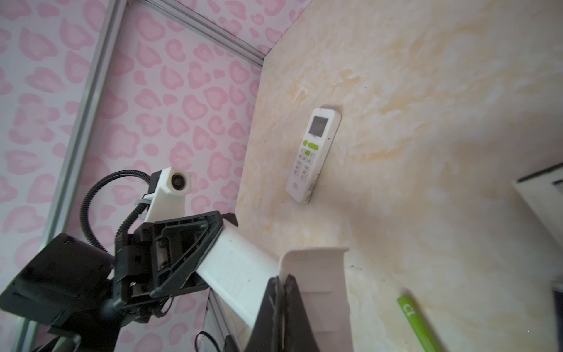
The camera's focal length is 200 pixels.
Prompt: How long do you think the white remote control is (millimeters)?
Response: 138 millimeters.

Prompt: Tell me the distance from the viewpoint to the white remote control. I need it in millimeters.
Response: 292 millimeters.

Prompt: Next, the distance between the white battery cover at (320, 274) and the white remote control at (315, 154). I need it in millimeters.
Response: 213 millimeters.

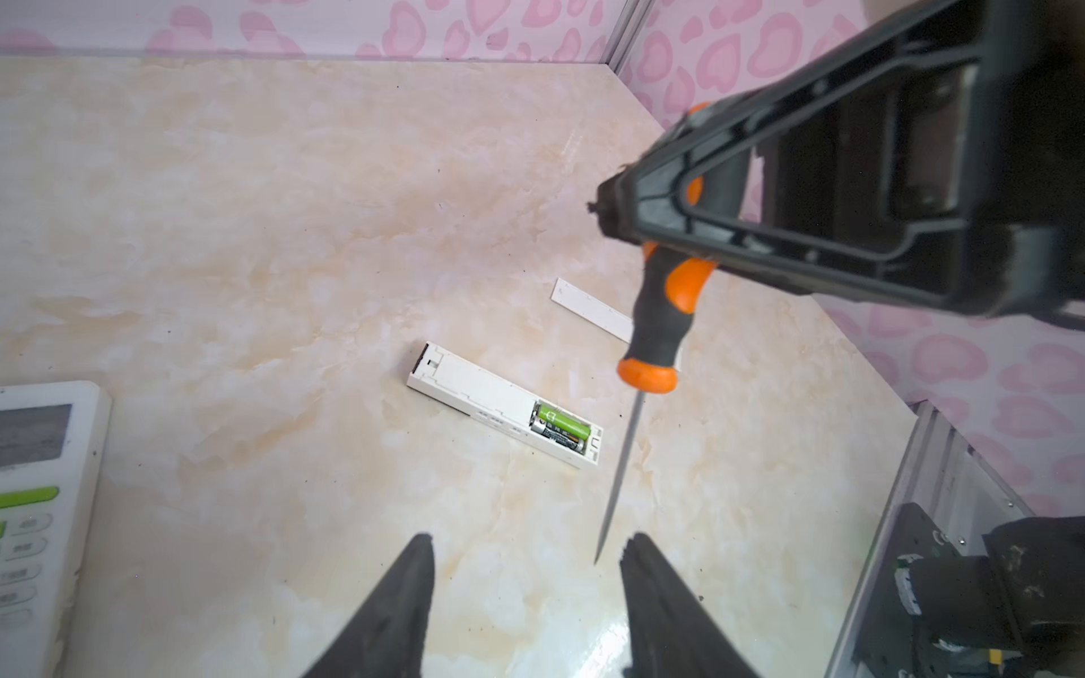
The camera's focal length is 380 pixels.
Prompt: How long do you think the opened remote is (millimeters)?
Response: 151 millimeters.

Prompt: Tell me the distance from the viewpoint to the opened remote. I need it in millimeters.
Response: 274 millimeters.

Prompt: Next, the distance between the screwdriver at (657, 320) and the opened remote at (469, 385). I need it in millimeters.
Response: 182 millimeters.

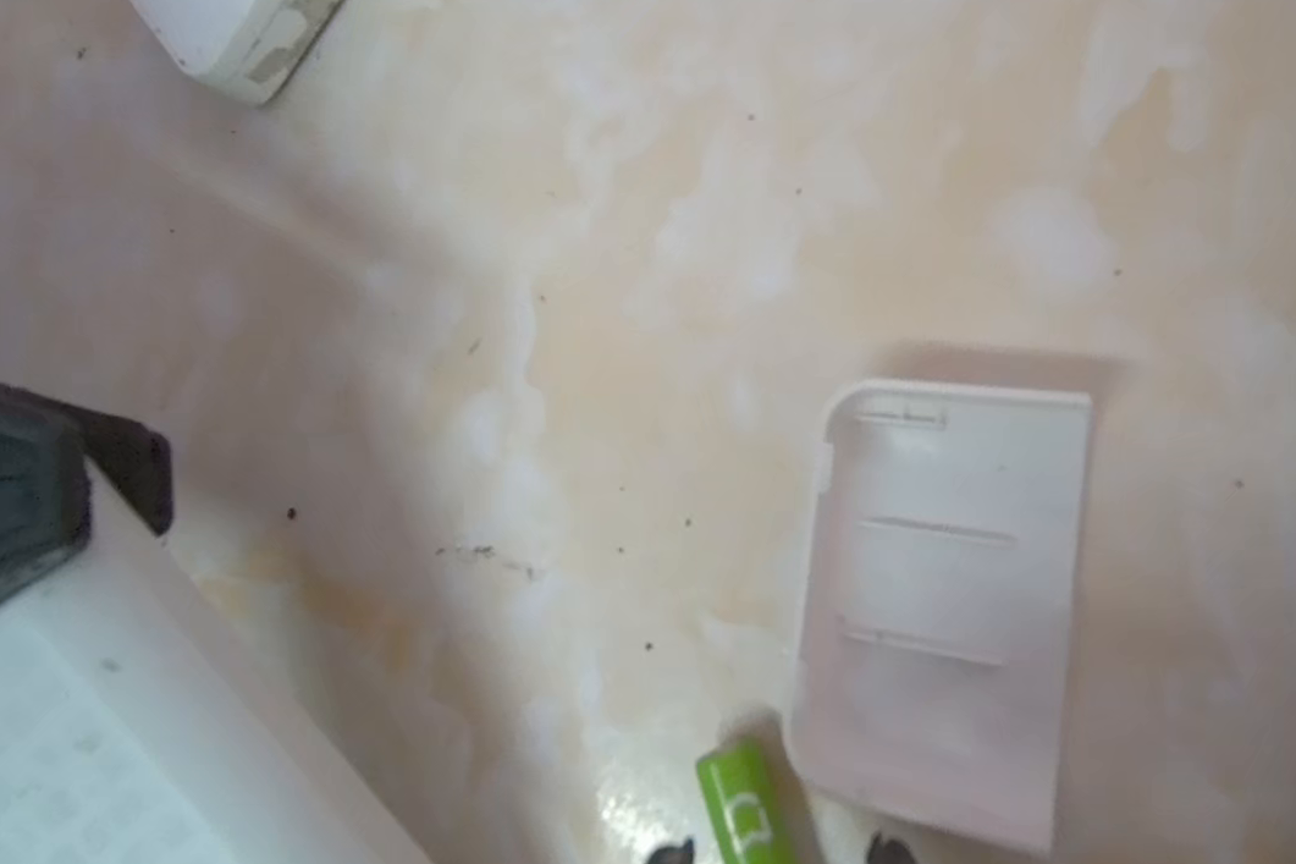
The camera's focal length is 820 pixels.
Prompt: Tell me the distance from the viewpoint to the loose white cover. I need it in millimeters.
Response: 121 millimeters.

Prompt: Next, the distance between the white remote at (48, 834) and the desk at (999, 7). I need it in millimeters.
Response: 172 millimeters.

